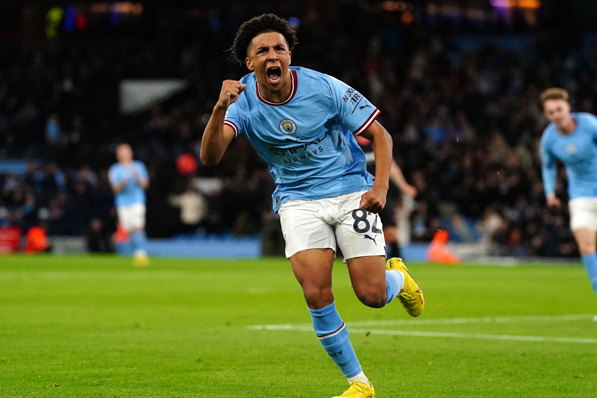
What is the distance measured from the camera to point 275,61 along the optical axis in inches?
225

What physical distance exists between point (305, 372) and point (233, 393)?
1.09 m

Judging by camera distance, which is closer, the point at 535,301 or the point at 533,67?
the point at 535,301

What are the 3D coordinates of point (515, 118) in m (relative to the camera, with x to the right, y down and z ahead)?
(6.40, -2.37, 28.92)

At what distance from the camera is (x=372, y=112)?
590 cm

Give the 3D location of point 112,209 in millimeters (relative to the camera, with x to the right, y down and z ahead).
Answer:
(-5327, 304, 28190)

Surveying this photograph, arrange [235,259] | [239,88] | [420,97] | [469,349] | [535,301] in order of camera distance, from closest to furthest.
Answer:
[239,88] < [469,349] < [535,301] < [235,259] < [420,97]

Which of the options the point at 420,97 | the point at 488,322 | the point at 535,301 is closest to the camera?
the point at 488,322

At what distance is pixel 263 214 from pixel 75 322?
17.6m

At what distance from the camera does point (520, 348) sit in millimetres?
8336

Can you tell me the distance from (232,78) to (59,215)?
951 cm

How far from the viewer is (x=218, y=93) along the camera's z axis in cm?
3500

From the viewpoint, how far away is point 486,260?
24.9m

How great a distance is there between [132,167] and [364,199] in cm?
1559

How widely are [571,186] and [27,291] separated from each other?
7.61m

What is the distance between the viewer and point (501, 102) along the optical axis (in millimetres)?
30229

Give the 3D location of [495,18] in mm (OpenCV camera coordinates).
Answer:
(7259, -6667, 36211)

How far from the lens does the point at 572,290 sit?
50.3 feet

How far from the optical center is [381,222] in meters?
6.49

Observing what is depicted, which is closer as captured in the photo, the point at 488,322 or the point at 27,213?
the point at 488,322

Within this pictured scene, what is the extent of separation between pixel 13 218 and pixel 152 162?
181 inches

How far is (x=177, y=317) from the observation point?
10.7m

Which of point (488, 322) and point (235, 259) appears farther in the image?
point (235, 259)
